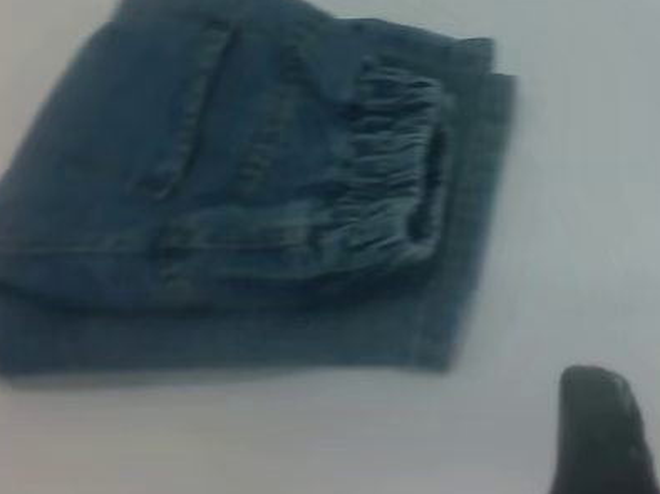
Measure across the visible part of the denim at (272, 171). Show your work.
Real size ≈ 26.4 cm
Opposite edges: (4, 175), (498, 168)
Size in pixels = √((498 - 4)² + (175 - 168)²) = 494 px
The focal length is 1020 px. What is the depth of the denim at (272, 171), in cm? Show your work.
Distance from the camera = focal length · real size / size in pixels = 1020 · 26.4 / 494 = 54.5 cm
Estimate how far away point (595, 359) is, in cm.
47.0
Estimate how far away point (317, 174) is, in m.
0.513
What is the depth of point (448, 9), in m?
0.628
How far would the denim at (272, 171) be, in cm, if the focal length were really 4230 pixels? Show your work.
Distance from the camera = focal length · real size / size in pixels = 4230 · 26.4 / 494 = 226.1 cm
